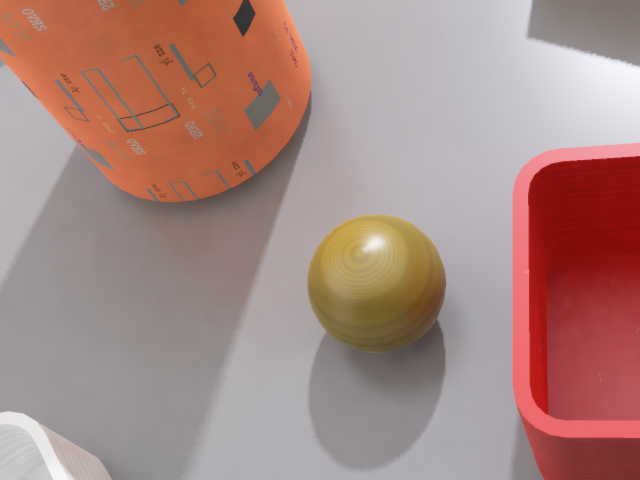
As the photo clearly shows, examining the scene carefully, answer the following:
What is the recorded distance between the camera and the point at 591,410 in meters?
0.282

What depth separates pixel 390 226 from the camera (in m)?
0.287

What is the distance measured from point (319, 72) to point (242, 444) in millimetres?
134

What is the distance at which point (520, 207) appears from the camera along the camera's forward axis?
25.5cm

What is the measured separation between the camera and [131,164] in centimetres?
32.9

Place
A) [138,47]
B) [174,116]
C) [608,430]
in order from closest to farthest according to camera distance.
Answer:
[608,430] → [138,47] → [174,116]

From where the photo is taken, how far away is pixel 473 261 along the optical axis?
0.315 meters

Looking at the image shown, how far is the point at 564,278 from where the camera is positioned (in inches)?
11.87

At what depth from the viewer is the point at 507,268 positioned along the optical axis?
311 mm

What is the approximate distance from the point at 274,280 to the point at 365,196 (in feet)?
0.132

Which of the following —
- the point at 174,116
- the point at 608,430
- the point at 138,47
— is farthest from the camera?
the point at 174,116

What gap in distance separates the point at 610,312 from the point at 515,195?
58 mm

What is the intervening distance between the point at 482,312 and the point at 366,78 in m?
0.098

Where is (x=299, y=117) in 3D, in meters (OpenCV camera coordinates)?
(-0.007, -0.041, 0.348)

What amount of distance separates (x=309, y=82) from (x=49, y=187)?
10.2 centimetres

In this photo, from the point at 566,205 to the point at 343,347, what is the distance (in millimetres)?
81

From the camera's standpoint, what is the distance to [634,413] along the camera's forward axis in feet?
0.914

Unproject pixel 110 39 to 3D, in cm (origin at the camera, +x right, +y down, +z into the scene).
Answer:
(-5.5, -5.3, 27.4)

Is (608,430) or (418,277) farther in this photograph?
(418,277)

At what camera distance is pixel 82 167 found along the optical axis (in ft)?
1.227

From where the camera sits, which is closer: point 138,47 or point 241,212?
point 138,47

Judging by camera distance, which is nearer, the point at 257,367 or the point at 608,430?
the point at 608,430

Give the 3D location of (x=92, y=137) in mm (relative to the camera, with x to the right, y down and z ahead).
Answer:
(-70, -32, 319)
